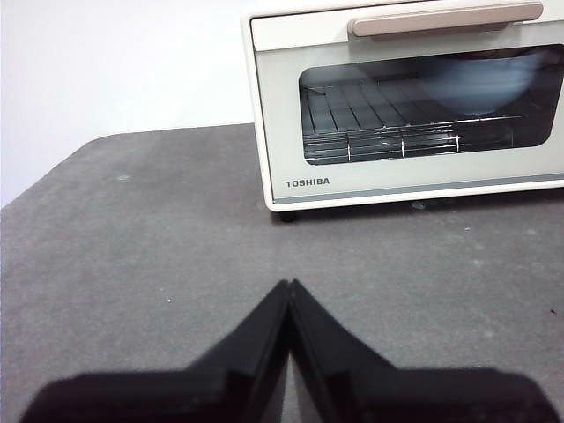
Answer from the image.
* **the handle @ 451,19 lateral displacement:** Right 12 cm
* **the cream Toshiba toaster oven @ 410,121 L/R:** Right
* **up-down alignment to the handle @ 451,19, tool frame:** Up 10 cm
